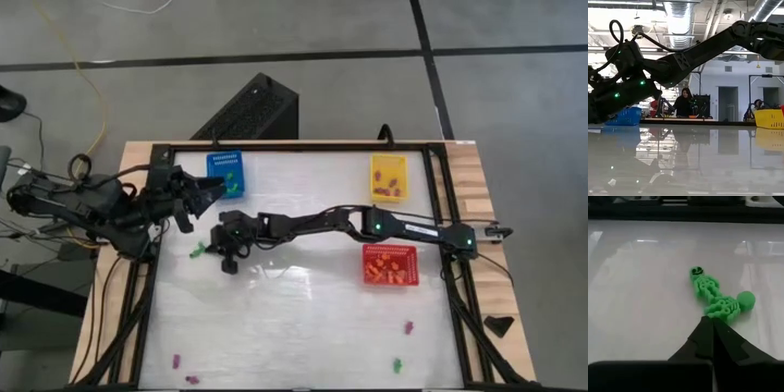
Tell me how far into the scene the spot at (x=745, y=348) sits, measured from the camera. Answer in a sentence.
In this image, the depth of the spot at (x=745, y=348) is roughly 7 centimeters.
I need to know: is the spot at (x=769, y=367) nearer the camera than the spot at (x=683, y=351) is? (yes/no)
Yes.
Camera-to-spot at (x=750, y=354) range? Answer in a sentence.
Measured from the camera, the spot at (x=750, y=354) is 6 centimeters away.
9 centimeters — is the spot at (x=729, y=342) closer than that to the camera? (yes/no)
Yes.
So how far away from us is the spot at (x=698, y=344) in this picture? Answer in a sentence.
From the viewpoint of this photo, the spot at (x=698, y=344) is 7 centimeters away.
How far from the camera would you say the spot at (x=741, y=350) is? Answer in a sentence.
The estimated depth of the spot at (x=741, y=350) from the camera is 6 centimeters.
